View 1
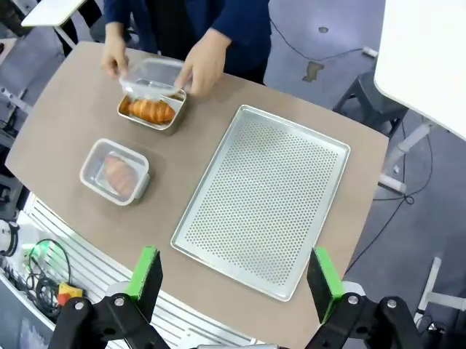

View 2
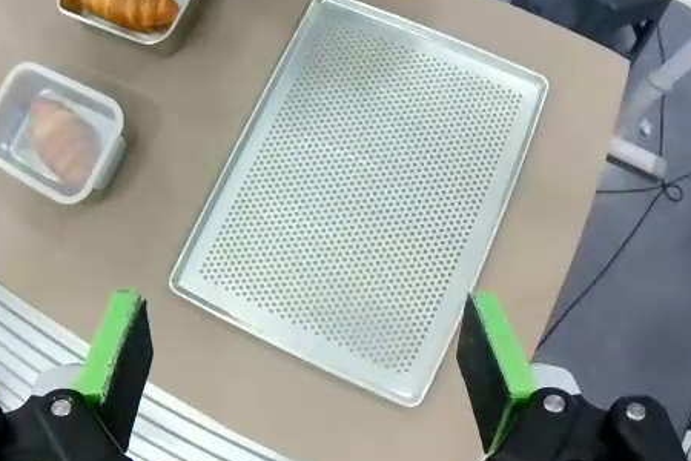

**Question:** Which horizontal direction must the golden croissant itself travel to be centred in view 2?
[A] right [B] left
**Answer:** [A]

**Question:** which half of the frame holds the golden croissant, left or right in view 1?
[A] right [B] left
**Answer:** [B]

